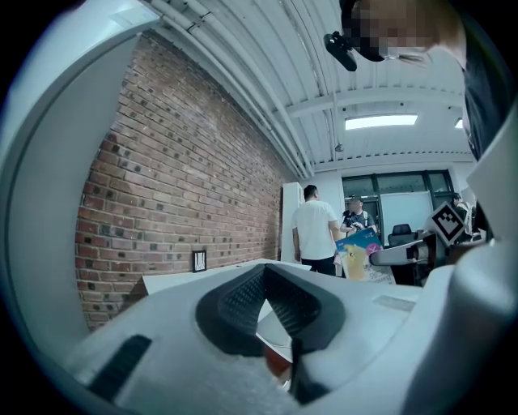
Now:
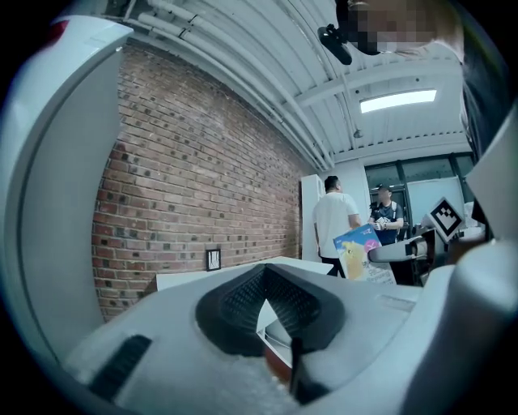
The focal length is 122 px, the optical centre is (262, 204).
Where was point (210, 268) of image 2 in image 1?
[196, 269]
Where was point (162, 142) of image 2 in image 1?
[155, 137]
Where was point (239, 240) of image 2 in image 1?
[224, 242]
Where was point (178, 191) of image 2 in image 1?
[168, 190]
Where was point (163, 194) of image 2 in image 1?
[152, 192]
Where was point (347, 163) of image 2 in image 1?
[326, 173]
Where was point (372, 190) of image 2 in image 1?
[346, 200]
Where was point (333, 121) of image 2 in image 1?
[317, 133]
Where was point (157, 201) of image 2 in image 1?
[146, 199]
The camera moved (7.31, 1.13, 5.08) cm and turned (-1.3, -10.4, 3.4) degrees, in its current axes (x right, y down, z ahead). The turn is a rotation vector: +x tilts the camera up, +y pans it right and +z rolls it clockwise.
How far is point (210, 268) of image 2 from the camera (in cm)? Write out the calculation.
Match in image 1: (196, 269)
Lens distortion: too large to triangulate
Depth by eye ≈ 76.4 cm
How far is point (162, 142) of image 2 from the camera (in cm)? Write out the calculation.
Match in image 1: (155, 137)
Lens distortion: too large to triangulate
Depth by eye ≈ 61.3 cm
